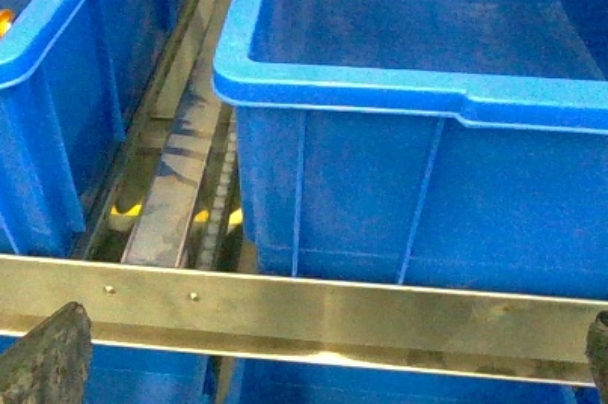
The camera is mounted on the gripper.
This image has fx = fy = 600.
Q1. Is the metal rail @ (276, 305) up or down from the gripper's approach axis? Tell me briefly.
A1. Move the gripper down.

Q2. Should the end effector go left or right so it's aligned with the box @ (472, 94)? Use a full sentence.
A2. With respect to the fingers, the box @ (472, 94) is located on the right.

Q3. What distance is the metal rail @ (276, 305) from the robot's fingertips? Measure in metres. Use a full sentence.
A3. The distance separating the metal rail @ (276, 305) from the fingertips is 0.259 metres.

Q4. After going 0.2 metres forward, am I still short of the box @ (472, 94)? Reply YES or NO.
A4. NO

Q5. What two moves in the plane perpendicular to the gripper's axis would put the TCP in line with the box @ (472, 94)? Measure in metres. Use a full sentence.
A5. It's 0.078 metres to the right and 0.025 metres down in the gripper's frame.

